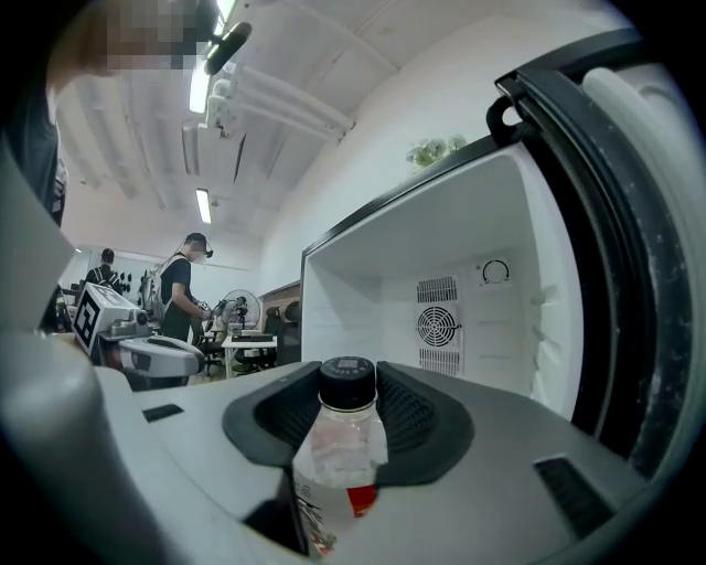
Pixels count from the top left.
Please report the distance between the lens and the point at x=458, y=305. Report lengths in inches.
11.5 inches
Does the point at x=323, y=283 appear closer to the camera than the point at x=249, y=228 in this picture?
yes
How far apart are the point at x=323, y=283 and the point at x=249, y=228 in real space, point to point, in inches?
179.0 inches
